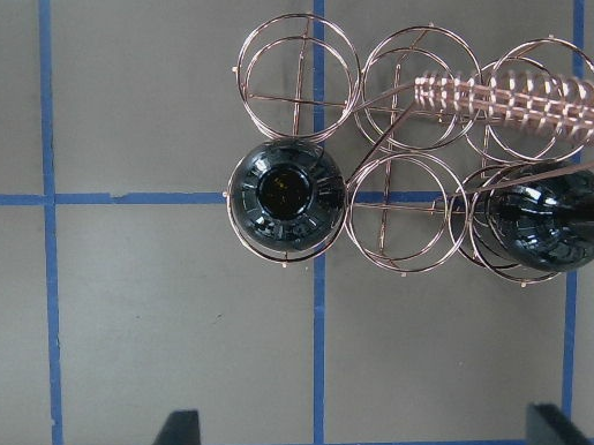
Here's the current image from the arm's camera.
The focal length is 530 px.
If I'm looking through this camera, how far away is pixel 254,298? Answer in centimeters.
49 cm.

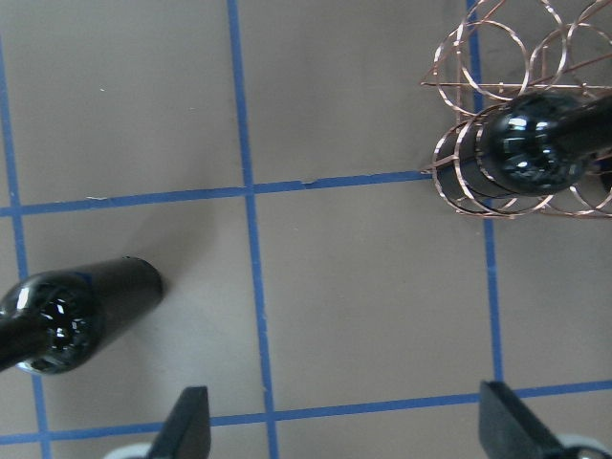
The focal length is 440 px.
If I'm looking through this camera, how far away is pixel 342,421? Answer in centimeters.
47 cm.

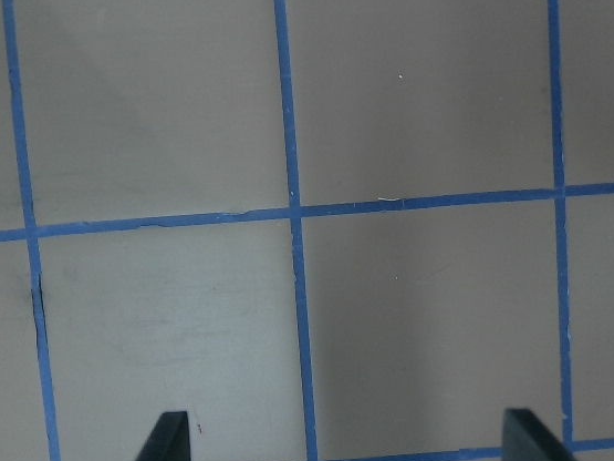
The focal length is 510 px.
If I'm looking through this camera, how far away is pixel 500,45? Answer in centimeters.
46 cm.

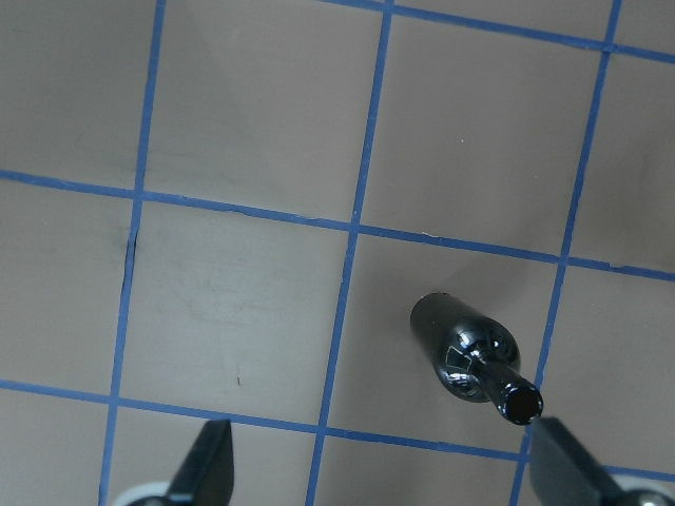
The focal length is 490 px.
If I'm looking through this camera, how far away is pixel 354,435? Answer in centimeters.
57 cm.

